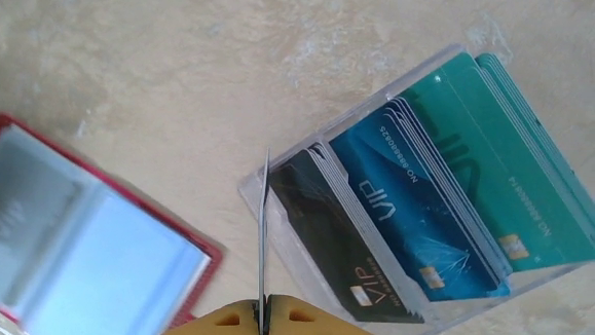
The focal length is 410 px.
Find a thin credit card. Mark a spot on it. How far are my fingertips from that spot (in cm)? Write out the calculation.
Where the fingertips would meet: pixel (266, 318), depth: about 9.4 cm
Thin credit card: pixel (356, 277), depth: about 19.2 cm
Ahead = object depth - fingertip depth = 19.2 - 9.4 = 9.8 cm
Right of the fingertips: about 4.3 cm
Down from the fingertips: about 1.6 cm
Straight-line distance = sqrt(ahead^2 + right^2 + down^2) = sqrt(9.8^2 + 4.3^2 + 1.6^2) = 10.8 cm
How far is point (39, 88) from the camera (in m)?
0.243
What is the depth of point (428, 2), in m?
0.226
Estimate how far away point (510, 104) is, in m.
0.153
